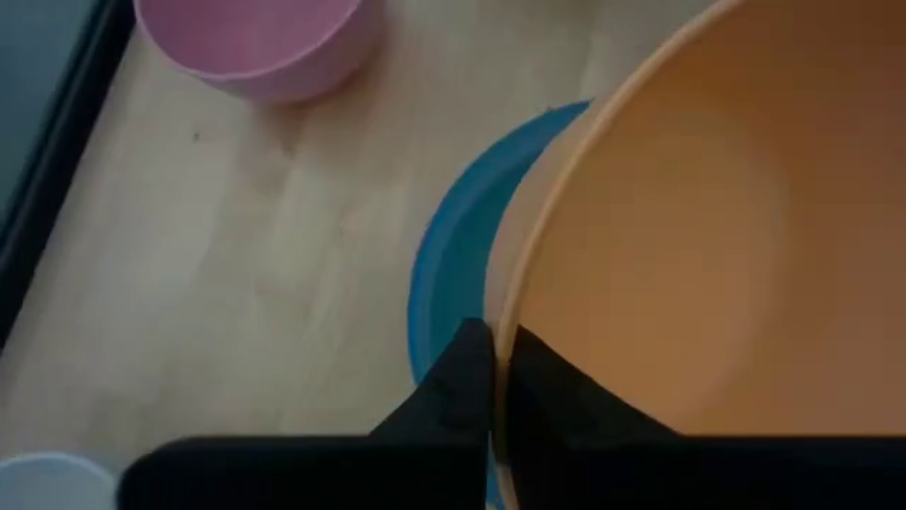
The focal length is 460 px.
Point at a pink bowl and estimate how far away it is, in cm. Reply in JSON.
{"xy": [275, 50], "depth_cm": 30.7}
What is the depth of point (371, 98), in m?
0.304
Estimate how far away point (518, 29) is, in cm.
29.5
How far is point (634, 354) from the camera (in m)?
0.139
